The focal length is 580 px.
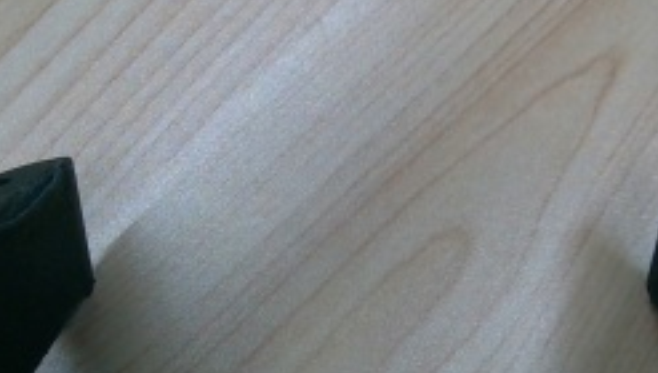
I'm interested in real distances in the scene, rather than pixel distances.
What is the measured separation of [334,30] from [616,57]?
5.7 centimetres

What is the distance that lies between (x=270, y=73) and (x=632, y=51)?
7.3cm

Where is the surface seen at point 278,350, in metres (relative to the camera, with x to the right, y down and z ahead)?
(-0.008, 0.027, 0.093)

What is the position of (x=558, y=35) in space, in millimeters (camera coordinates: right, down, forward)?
(46, -30, 117)

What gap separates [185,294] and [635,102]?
0.300 ft

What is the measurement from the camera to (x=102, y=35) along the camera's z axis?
117 millimetres

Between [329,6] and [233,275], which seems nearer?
[233,275]

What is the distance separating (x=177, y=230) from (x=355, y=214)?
0.031 meters

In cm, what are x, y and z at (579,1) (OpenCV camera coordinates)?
(5.2, -3.9, 12.1)

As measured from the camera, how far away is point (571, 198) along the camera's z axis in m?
0.104

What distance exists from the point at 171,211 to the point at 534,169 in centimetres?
6.6

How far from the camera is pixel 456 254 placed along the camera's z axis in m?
0.100

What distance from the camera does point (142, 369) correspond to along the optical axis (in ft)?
0.303

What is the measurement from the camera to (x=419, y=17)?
0.119 metres

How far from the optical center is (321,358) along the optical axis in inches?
3.65

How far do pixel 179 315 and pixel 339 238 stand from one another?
1.17 inches

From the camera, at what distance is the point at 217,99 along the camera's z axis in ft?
0.365

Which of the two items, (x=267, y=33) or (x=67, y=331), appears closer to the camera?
(x=67, y=331)

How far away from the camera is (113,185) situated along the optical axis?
104mm

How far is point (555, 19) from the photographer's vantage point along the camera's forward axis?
0.390 feet
